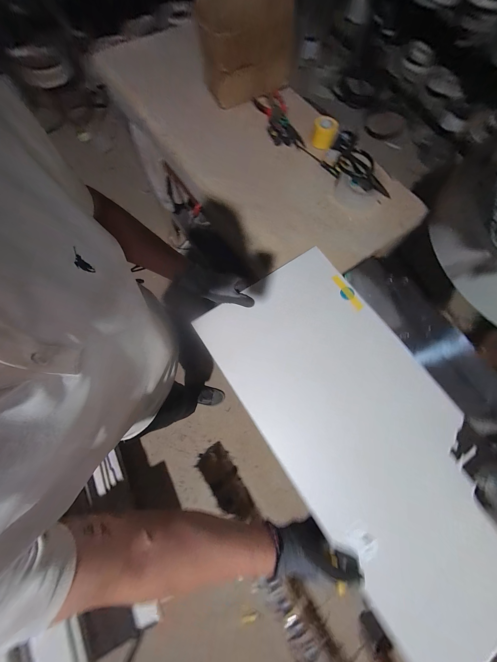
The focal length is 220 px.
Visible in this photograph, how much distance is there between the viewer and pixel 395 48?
159.7 centimetres

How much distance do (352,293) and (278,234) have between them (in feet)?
0.845

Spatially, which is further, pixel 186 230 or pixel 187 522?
pixel 186 230

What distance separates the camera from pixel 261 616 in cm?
126.0

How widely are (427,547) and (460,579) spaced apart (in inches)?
2.20

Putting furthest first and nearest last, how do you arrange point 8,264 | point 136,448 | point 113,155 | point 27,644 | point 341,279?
point 113,155 > point 136,448 > point 27,644 > point 341,279 > point 8,264

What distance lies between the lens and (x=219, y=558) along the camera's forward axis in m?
0.336

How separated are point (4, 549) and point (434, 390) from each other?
69.2 centimetres

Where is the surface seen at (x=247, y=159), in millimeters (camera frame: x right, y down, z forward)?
(-3, -566, 735)

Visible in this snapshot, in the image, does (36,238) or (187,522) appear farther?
(187,522)

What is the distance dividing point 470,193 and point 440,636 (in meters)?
1.121

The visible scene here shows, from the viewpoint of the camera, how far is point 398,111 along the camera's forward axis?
1.788m

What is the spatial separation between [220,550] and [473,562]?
1.563 feet

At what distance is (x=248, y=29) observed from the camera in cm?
61.9

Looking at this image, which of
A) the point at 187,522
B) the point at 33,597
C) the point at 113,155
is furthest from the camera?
the point at 113,155

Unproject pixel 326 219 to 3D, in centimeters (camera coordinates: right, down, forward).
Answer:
(22.1, -31.8, 63.2)

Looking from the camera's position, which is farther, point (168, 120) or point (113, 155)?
point (113, 155)

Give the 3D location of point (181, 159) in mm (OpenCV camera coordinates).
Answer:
(-212, -540, 699)

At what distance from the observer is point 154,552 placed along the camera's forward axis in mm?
303

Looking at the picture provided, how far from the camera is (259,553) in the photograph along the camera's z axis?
0.365 metres

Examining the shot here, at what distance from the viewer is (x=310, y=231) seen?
60.6cm

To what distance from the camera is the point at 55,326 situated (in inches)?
8.08

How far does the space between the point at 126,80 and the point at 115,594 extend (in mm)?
1331
